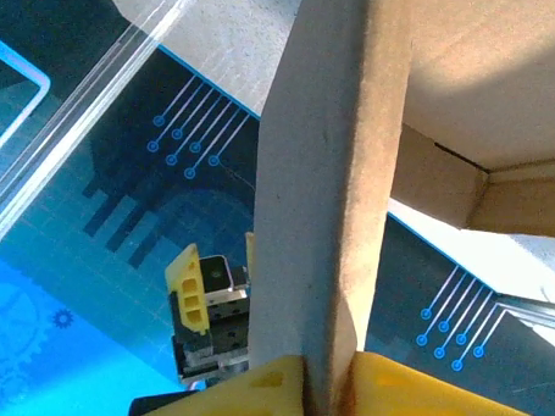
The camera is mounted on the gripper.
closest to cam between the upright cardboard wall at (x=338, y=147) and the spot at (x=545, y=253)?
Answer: upright cardboard wall at (x=338, y=147)
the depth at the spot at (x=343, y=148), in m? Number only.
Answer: 0.078
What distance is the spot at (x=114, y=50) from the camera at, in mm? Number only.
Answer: 765
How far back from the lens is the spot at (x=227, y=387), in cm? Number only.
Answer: 7.7
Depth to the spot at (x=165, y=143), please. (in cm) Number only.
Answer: 79.1
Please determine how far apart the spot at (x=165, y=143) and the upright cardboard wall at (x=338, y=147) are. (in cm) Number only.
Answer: 74.3
